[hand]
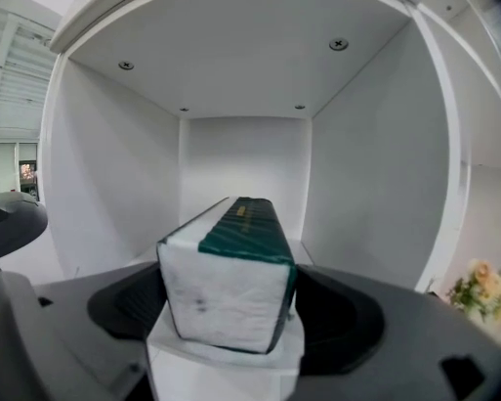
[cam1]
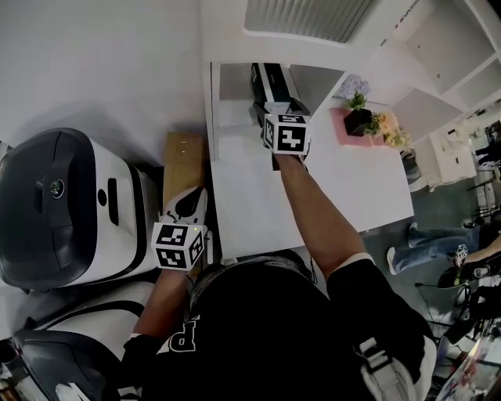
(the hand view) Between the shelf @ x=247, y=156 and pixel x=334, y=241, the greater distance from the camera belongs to the shelf @ x=247, y=156.
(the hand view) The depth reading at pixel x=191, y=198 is 30.4 cm.
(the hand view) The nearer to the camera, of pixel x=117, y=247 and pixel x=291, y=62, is pixel x=291, y=62.
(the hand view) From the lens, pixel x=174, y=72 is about 11.0 cm away.
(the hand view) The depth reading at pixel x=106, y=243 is 12.1 cm.
